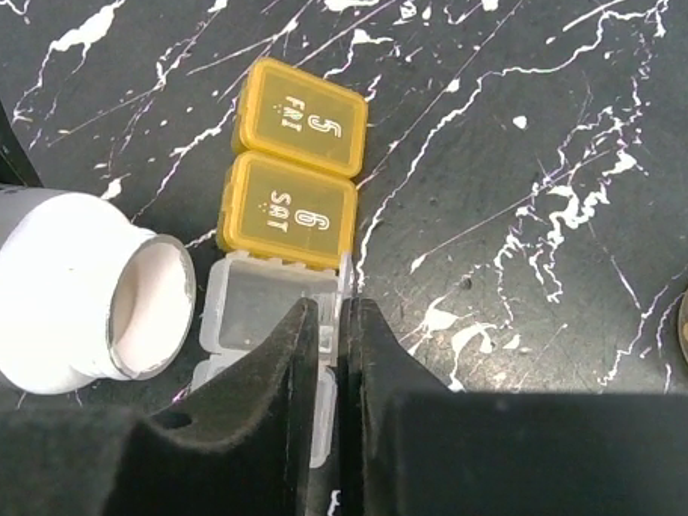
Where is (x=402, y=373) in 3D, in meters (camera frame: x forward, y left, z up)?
(0.093, -0.009, -0.018)

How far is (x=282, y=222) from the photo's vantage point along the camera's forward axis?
17.1cm

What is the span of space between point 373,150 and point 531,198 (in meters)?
0.06

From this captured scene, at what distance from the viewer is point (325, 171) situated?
0.594 feet

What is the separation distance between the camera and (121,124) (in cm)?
22.0

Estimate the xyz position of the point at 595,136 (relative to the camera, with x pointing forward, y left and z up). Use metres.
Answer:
(0.197, -0.085, 0.041)

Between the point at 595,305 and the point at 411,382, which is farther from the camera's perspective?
the point at 595,305

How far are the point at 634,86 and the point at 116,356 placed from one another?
0.600 feet

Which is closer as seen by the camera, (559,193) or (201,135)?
(559,193)

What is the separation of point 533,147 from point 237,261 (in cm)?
10.7

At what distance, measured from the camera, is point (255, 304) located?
0.543ft

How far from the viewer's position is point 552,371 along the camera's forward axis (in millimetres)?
183

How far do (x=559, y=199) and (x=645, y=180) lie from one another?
29mm

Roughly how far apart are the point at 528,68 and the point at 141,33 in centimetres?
14.7

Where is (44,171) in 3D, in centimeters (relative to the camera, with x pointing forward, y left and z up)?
(22.0, 11.0, 3.2)

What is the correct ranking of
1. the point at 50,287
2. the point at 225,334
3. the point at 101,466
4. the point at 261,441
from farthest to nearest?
the point at 225,334 → the point at 50,287 → the point at 261,441 → the point at 101,466

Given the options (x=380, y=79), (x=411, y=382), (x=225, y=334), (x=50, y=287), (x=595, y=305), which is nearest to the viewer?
(x=411, y=382)

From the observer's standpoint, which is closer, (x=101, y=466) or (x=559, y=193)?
(x=101, y=466)

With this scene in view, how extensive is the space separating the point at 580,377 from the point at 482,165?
0.08 meters

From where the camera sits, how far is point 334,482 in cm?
18.4

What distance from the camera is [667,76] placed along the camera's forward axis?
19.8 centimetres

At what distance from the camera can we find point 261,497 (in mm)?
64

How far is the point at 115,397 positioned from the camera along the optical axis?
198 millimetres
